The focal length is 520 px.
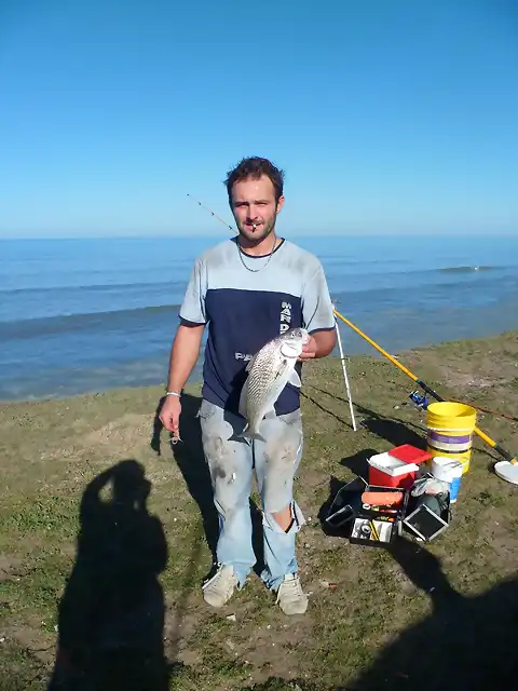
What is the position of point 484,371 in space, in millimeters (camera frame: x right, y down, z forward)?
(4150, 488, 9656)

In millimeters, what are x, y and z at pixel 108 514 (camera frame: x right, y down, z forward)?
(-1495, 1677, 5199)

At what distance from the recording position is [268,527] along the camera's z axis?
3.64m

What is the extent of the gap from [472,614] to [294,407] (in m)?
2.01

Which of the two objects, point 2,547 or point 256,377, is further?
point 2,547

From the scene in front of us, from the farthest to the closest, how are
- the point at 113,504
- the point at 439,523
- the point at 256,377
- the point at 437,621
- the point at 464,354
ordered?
the point at 464,354
the point at 113,504
the point at 439,523
the point at 437,621
the point at 256,377

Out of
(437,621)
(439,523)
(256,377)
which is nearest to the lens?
(256,377)

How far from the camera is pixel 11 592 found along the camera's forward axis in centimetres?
405

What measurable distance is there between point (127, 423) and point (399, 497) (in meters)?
4.13

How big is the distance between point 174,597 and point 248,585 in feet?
1.89

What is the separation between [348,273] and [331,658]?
31.4 m

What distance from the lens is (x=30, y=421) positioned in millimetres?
7711

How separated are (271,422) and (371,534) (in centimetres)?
177

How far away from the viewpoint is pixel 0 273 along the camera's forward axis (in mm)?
31500

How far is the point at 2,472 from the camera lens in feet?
20.1

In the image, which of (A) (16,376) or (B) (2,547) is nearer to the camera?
(B) (2,547)

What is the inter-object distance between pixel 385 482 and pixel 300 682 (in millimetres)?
2149

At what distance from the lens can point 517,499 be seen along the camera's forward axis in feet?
17.2

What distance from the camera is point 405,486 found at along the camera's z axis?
16.2 ft

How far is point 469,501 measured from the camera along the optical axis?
5.21 metres

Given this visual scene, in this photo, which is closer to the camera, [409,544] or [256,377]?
[256,377]

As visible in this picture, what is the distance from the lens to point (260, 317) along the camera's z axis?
128 inches

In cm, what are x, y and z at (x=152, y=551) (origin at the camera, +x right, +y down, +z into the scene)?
(-93, 181, 460)
